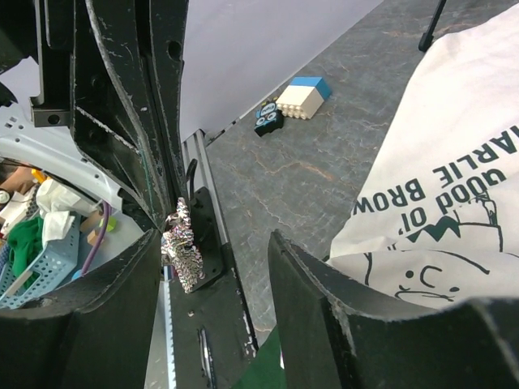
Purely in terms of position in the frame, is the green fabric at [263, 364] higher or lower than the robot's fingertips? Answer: The green fabric at [263, 364] is lower in the frame.
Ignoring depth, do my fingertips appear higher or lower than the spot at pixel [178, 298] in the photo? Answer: In the photo, the fingertips appear higher than the spot at pixel [178, 298].
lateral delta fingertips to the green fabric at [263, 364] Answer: The side-to-side move that centers the gripper on the green fabric at [263, 364] is 0.049 m to the right.
